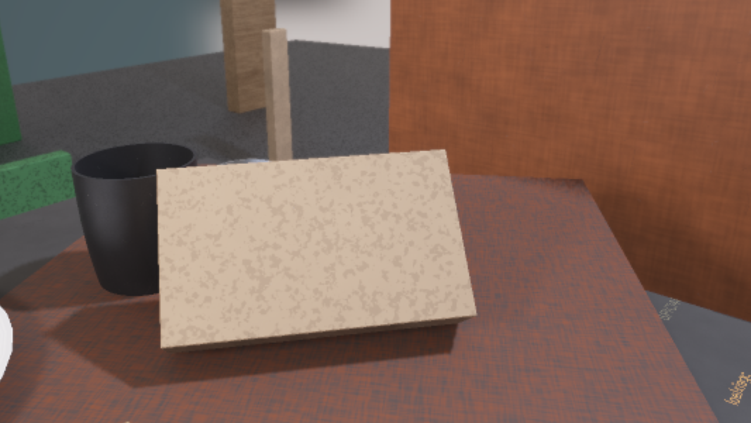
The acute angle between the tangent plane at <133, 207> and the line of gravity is 1 deg.
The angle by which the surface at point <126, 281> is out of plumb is 8 deg.
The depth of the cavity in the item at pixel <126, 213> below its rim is 8.1 cm.
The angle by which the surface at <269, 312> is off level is 51 deg.
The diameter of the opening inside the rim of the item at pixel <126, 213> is 7.6 cm.
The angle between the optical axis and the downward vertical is 67 deg.
